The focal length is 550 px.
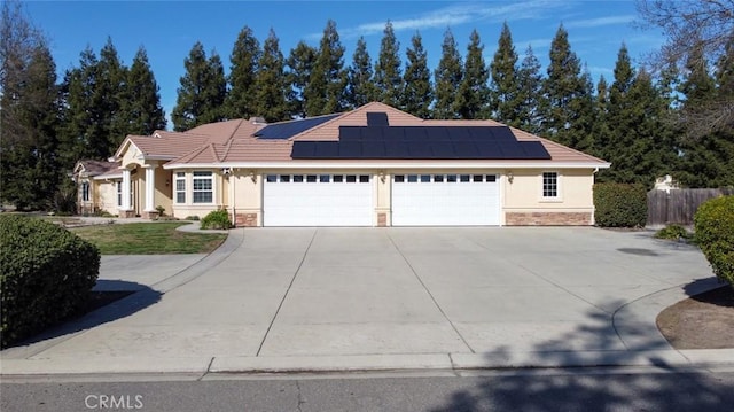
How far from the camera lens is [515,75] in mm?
39250

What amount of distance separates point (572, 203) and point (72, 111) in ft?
120

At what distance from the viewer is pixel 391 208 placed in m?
23.2

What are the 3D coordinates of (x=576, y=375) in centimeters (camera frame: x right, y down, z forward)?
(214, 174, 558)

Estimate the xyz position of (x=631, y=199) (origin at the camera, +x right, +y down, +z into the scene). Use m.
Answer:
(10.95, -0.29, 22.62)

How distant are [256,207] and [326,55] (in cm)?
2229

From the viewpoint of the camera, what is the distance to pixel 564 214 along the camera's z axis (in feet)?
78.2

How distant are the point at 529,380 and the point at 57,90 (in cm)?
4682

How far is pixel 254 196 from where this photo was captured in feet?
75.0

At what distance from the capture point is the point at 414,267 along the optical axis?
12180mm

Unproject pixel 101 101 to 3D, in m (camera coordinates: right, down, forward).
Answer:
(-20.53, -8.07, 42.22)

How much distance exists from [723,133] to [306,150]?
25.3 meters

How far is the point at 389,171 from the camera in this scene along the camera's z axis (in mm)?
23188

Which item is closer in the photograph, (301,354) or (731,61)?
(301,354)

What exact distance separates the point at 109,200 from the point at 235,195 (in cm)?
1584

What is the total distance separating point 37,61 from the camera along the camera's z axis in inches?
1358

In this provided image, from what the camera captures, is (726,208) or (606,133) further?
(606,133)

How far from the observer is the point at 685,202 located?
2419 centimetres

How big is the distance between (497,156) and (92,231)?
16244mm

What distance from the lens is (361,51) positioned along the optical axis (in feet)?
141

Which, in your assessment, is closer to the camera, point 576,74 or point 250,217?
point 250,217

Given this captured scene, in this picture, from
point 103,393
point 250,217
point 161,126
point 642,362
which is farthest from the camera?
point 161,126

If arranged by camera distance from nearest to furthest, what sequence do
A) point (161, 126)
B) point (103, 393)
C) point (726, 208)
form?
1. point (103, 393)
2. point (726, 208)
3. point (161, 126)
